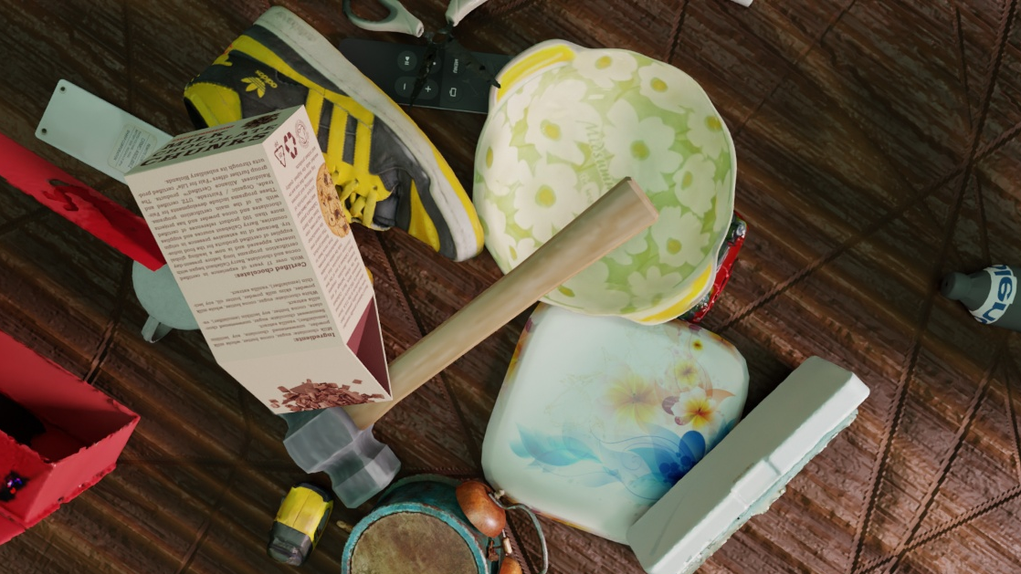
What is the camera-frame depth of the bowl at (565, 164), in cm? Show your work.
Opposite edges: (605, 48), (605, 315)
Actual span parallel to the image plane ≈ 19.9 cm
Span in the image = 315 - 48 = 267 px
Focal length ≈ 840 px
Distance from the camera = focal length * actual span / span in the image = 840 * 19.9 / 267 = 62.6 cm
